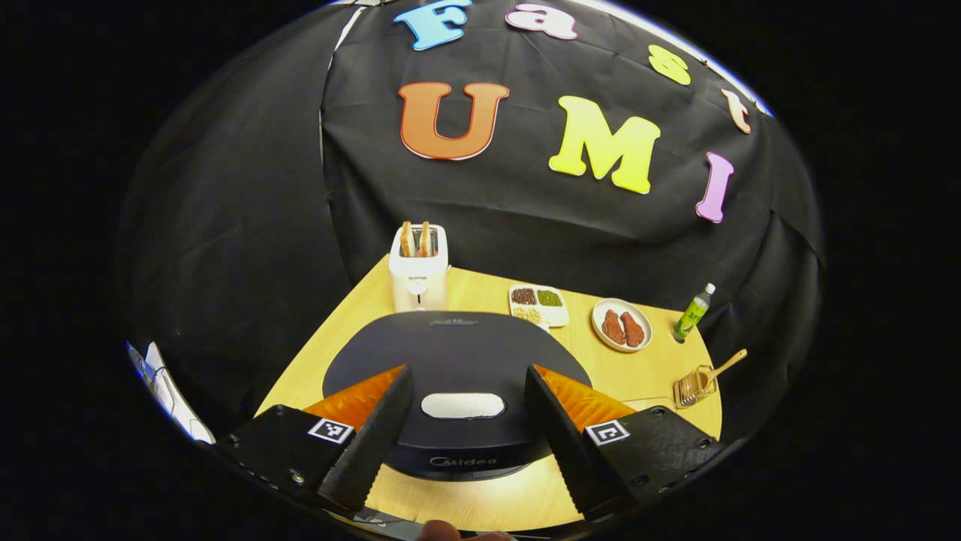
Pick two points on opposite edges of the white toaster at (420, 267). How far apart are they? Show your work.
Actual size ≈ 11.1 cm
Edge pixels: (389, 269), (447, 266)
Apparent size = sqrt((447 - 389)^2 + (269 - 266)^2) = 58 px
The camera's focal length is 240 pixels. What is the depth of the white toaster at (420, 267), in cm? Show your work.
Distance = focal length * actual size / apparent size = 240 * 11.1 / 58 = 45.9 cm
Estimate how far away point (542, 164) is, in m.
0.595
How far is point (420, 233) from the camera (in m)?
0.541
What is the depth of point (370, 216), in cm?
74.5
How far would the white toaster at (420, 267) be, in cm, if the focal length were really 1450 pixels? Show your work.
Distance = focal length * actual size / apparent size = 1450 * 11.1 / 58 = 277.5 cm
